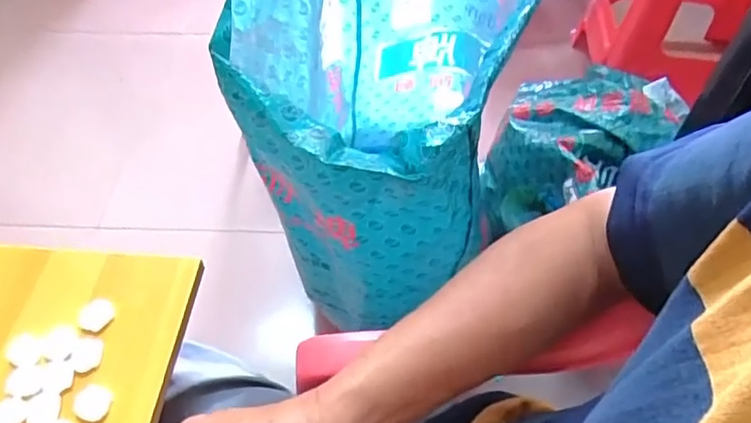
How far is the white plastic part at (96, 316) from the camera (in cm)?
42.0
